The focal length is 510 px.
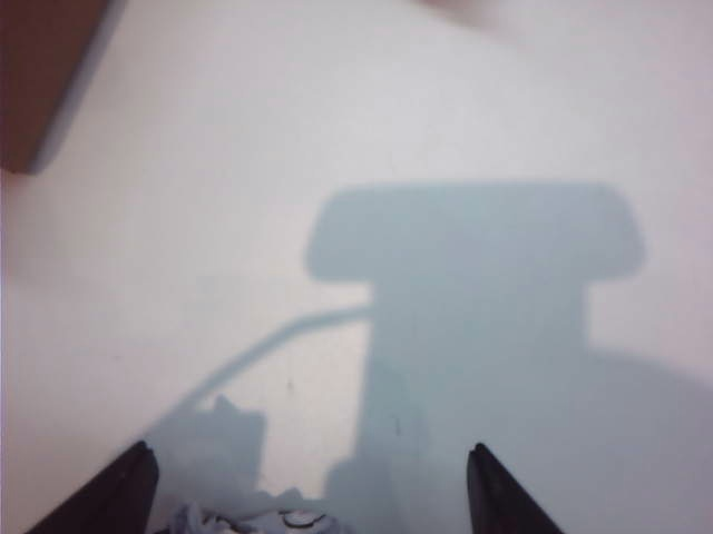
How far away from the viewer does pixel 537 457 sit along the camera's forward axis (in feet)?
0.407

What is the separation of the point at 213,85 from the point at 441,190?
71 mm

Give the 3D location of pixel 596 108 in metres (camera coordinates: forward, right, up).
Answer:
(0.132, 0.061, 0.041)

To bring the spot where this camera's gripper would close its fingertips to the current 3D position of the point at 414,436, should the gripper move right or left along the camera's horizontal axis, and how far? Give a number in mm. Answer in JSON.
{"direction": "right", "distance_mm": 22}

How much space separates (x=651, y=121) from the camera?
13.0 cm

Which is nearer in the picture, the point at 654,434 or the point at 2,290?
the point at 654,434

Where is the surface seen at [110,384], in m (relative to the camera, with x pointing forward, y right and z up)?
(0.137, -0.068, -0.032)

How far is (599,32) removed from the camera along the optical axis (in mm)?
134

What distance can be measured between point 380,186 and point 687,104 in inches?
3.19

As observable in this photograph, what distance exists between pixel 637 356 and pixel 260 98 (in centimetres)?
11.9

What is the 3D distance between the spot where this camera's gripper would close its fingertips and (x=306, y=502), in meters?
0.040

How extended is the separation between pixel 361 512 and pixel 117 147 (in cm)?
11.9

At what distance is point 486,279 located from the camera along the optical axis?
130mm

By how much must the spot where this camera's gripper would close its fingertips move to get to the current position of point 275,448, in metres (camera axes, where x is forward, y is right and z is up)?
(0.035, -0.013, -0.010)

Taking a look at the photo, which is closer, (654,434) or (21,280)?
(654,434)

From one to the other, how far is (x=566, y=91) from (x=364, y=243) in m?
0.066

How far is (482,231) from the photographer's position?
131 millimetres

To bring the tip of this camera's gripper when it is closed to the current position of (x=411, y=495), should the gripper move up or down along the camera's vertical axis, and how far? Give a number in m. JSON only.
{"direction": "down", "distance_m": 0.020}

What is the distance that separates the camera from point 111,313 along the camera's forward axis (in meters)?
0.139

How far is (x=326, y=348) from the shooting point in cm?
13.2

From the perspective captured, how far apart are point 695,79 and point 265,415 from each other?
0.462 ft

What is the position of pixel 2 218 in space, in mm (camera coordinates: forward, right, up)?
(145, -103, 13)

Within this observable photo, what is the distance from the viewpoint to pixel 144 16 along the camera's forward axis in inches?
5.83

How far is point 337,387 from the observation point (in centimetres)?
13.1
